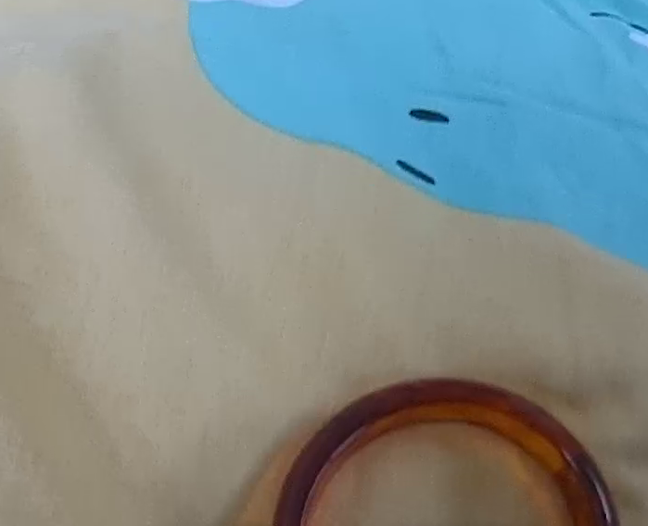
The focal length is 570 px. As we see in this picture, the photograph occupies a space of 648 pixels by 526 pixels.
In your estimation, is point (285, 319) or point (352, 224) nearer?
point (285, 319)

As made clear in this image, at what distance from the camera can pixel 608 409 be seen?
0.123 m

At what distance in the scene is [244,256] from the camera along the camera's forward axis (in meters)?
0.143

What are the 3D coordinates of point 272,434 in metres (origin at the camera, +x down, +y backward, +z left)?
(0.035, -0.114, 0.011)

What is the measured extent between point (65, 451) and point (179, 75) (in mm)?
140

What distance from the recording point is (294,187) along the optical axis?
0.161 metres

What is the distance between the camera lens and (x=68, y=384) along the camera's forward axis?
0.114 meters

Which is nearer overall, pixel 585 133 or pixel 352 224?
pixel 352 224

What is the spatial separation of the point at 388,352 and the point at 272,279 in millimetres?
34

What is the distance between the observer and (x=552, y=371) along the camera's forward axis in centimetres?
12.9

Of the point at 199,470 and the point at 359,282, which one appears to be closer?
the point at 199,470

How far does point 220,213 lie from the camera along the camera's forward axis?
15.1 cm

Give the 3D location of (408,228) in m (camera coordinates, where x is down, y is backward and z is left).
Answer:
(-0.010, -0.154, -0.023)

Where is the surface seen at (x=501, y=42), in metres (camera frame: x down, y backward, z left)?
(-0.109, -0.249, -0.081)

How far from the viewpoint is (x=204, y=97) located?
0.187 metres

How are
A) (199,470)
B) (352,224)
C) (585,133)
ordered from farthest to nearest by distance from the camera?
(585,133)
(352,224)
(199,470)

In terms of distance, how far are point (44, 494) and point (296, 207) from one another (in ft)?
0.315

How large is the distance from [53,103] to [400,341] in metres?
0.144

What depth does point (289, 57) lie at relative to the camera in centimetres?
21.0

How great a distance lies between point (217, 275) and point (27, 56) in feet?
0.489

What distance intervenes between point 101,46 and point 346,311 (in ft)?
0.519

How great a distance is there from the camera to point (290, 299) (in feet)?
0.444

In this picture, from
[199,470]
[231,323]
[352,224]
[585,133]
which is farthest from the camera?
[585,133]
